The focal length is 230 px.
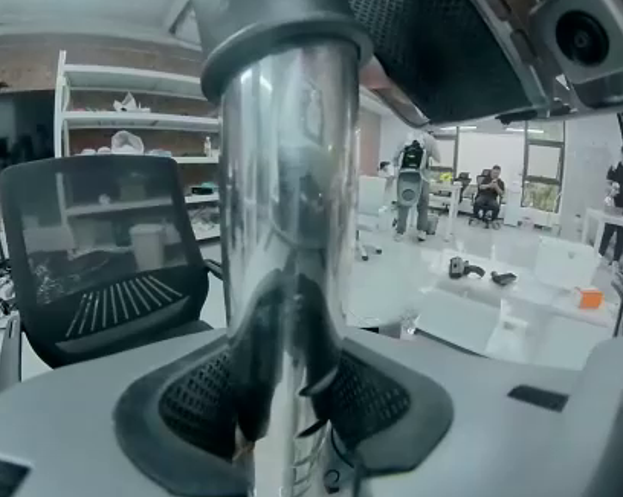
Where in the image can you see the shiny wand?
(284,180)

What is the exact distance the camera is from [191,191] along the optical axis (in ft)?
8.34

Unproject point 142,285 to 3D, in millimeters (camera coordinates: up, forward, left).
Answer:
(-118, 547, 460)

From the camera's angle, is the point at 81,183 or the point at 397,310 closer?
the point at 81,183

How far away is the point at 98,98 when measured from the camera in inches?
64.25

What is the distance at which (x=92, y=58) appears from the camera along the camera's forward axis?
1399mm

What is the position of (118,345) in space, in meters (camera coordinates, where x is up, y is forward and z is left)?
(-0.293, 0.506, 0.523)

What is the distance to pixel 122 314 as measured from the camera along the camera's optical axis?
50.5 cm

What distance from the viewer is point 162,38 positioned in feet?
6.02

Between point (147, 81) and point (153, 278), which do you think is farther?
point (147, 81)

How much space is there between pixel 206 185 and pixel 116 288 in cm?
238.8

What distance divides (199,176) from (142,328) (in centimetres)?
267.9

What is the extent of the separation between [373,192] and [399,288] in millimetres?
1292

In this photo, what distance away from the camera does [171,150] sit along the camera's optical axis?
246.8 centimetres

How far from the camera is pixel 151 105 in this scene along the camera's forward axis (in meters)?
2.11

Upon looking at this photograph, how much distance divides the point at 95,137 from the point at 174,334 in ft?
9.01

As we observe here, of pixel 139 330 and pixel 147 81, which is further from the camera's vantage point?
pixel 147 81

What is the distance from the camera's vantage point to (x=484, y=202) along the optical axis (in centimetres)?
390.6
